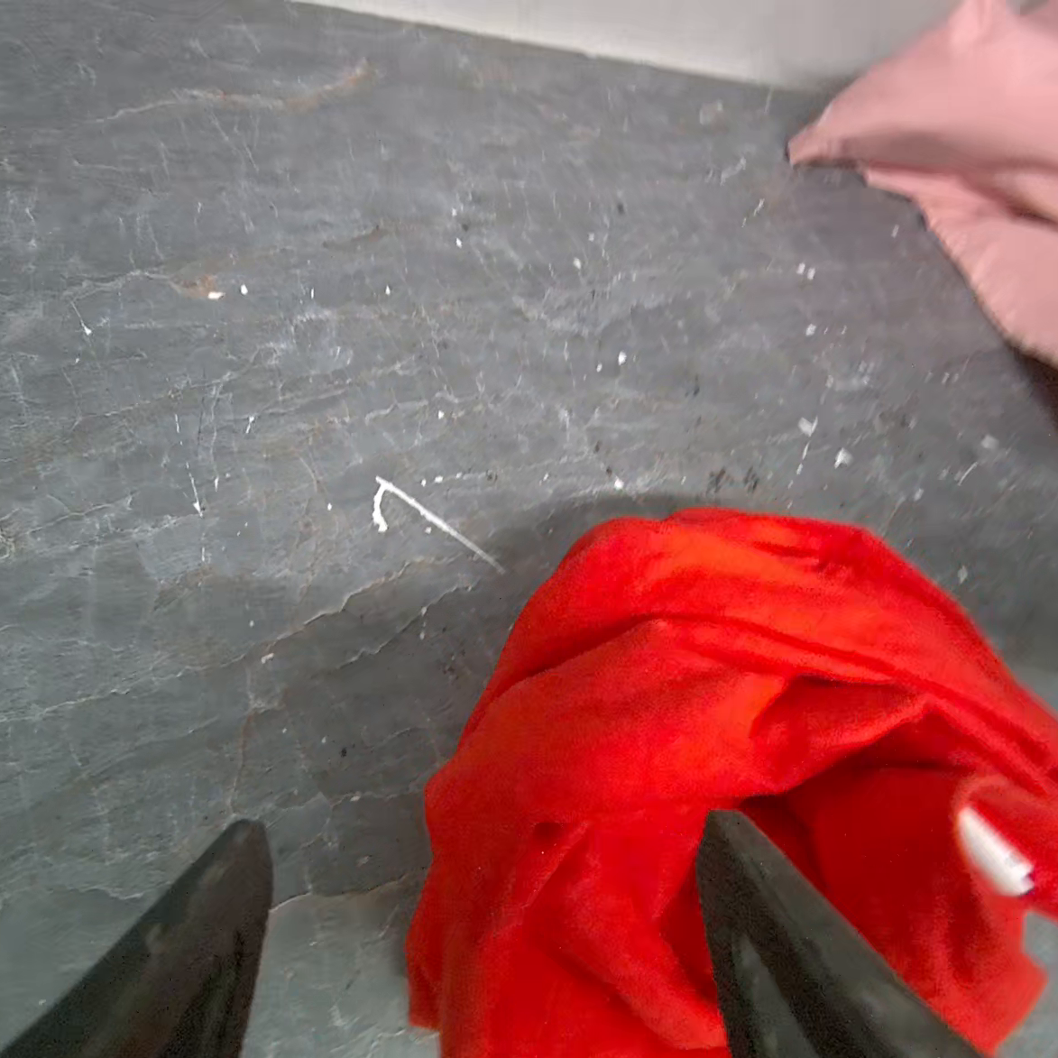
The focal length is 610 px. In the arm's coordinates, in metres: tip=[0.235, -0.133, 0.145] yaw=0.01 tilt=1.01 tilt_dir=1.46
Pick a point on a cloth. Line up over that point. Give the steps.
Cloth: at (735, 659)
Where the gripper would land: (406, 885)
Offset right in the image ≈ 0.083 m
Offset up in the image ≈ 0.050 m
Image right, in the arm's axes = (cos(yaw), sin(yaw)) = (cos(0.01), sin(0.01)) = (1.000, 0.010)
Image up, in the arm's axes = (-sin(yaw), cos(yaw)) = (-0.010, 1.000)
Move = offset right × image right + offset up × image up = 0.083 × (1.000, 0.010) + 0.050 × (-0.010, 1.000) = (0.083, 0.051) m
Target = tip + move = (0.235, -0.133) + (0.083, 0.051) = (0.318, -0.082) m
Distance to move = √(0.083² + 0.051²) = 0.097 m
Lined up to begin with (within 0.02 m)? 0.097 ≥ 0.02, so no
